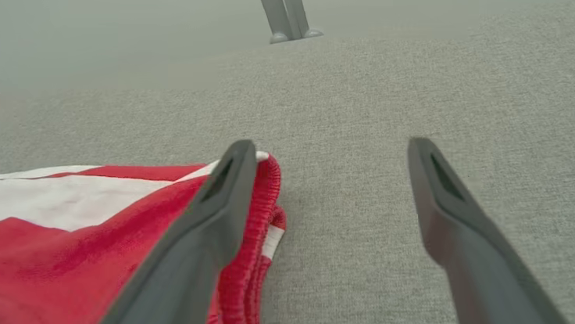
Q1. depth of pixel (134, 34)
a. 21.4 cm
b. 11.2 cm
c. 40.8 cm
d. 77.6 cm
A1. d

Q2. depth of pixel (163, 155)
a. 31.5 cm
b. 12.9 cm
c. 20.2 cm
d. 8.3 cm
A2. a

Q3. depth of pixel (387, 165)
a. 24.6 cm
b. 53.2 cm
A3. a

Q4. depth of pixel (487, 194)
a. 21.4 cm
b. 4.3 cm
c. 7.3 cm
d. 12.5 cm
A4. a

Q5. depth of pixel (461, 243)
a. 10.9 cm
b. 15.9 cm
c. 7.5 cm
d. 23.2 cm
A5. c

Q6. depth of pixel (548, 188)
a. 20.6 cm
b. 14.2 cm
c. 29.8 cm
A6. a

